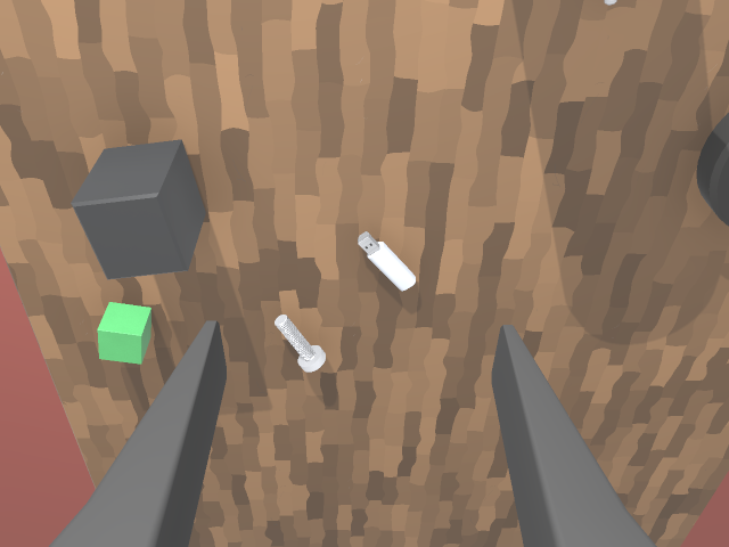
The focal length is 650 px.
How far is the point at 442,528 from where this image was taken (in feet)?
1.997

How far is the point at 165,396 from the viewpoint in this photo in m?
0.113

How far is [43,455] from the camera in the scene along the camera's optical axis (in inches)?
75.64

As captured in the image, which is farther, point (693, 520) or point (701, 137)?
point (693, 520)

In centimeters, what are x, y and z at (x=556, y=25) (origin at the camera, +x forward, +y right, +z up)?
(32.2, 9.5, 12.3)

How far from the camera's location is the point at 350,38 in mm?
323

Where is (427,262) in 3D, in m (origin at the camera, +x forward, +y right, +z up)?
(0.412, 0.040, 0.007)

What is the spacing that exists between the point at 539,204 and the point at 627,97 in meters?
0.076

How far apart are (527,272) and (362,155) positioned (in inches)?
5.38

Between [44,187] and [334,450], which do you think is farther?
[334,450]

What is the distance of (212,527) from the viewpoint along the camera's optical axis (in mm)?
599

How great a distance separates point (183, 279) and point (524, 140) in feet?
0.741

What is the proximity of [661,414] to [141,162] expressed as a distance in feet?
1.392

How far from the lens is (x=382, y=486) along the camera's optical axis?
564mm

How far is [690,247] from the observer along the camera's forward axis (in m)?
0.410

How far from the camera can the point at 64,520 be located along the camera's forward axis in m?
2.139
